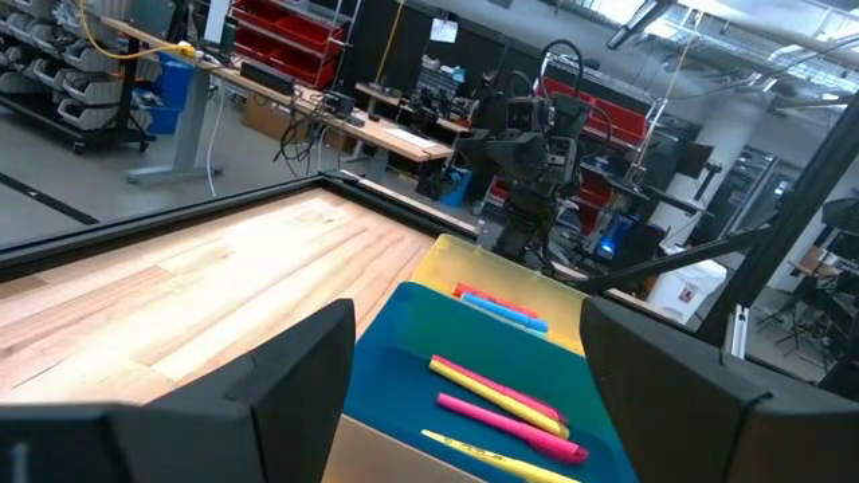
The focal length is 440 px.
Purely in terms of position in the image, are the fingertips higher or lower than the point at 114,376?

higher

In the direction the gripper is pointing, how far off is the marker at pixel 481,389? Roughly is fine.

9in

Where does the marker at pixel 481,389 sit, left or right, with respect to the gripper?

right

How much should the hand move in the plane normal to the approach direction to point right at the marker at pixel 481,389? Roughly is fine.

1in right; 8in down

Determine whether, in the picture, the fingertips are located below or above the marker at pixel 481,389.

above

